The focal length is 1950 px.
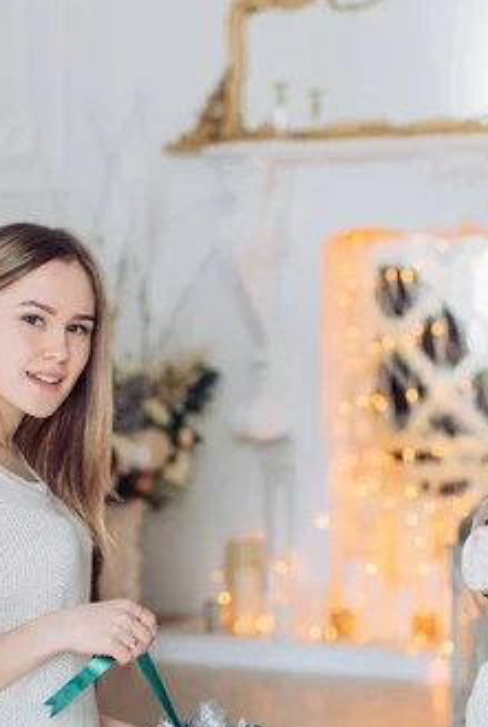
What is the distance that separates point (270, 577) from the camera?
17.4 feet

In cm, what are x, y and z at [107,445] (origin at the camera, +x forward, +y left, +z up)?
(249, 17, -10)

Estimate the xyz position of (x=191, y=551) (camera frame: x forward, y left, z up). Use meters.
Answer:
(5.51, 0.15, -0.53)

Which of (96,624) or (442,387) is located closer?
(96,624)

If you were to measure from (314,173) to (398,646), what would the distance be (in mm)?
1271

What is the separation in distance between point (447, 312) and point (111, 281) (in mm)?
956

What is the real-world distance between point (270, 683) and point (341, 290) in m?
1.15

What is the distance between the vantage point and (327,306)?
5.32 meters

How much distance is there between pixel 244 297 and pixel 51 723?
10.3 feet

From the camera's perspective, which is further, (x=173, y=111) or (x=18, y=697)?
(x=173, y=111)

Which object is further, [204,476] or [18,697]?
[204,476]

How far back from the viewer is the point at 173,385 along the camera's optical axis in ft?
17.4

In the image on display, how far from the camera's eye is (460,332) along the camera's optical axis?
5.29m

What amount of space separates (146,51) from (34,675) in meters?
3.44

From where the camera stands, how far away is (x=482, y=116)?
5.08 m

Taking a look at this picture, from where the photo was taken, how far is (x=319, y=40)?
17.2 feet

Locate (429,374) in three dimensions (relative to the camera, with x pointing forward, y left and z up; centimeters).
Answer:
(533, -51, -3)

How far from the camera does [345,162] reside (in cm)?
519

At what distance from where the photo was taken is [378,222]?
17.0 ft

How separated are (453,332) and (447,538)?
1.83 ft

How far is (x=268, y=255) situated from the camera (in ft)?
17.2
